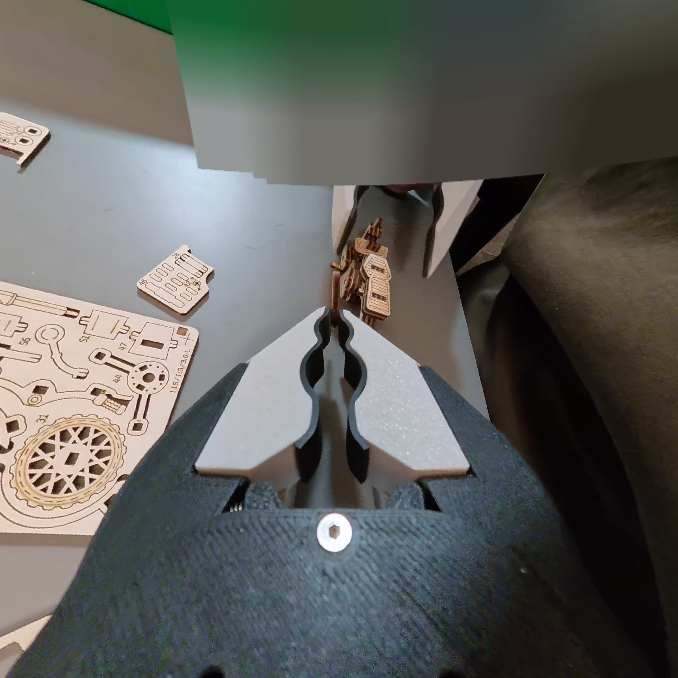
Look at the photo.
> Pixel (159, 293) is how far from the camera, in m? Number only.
0.149
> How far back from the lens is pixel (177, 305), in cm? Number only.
15.0
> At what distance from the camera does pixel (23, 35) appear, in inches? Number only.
7.1
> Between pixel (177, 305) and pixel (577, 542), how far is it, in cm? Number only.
26.2
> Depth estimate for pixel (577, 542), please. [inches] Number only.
6.5
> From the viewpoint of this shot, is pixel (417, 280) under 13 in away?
yep
